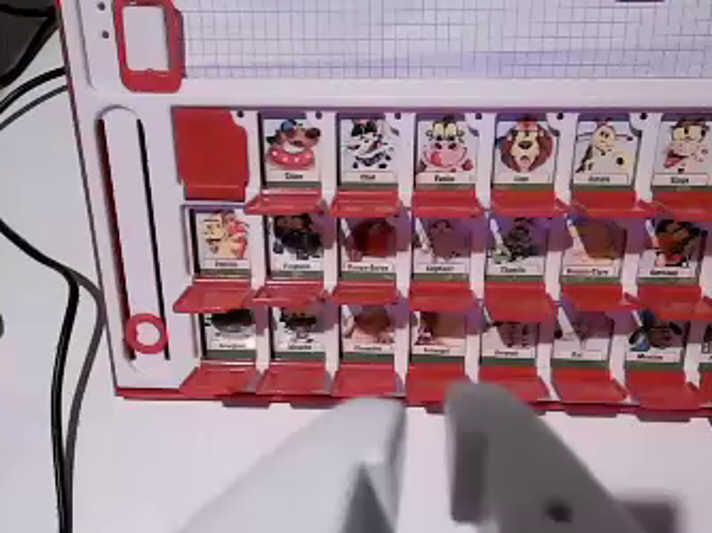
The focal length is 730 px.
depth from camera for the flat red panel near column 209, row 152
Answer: 298mm.
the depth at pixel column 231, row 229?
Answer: 315mm.
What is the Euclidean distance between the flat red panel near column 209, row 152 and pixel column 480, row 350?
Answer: 141mm.
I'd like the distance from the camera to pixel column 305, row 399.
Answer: 327mm.
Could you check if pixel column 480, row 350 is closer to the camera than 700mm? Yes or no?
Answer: Yes.
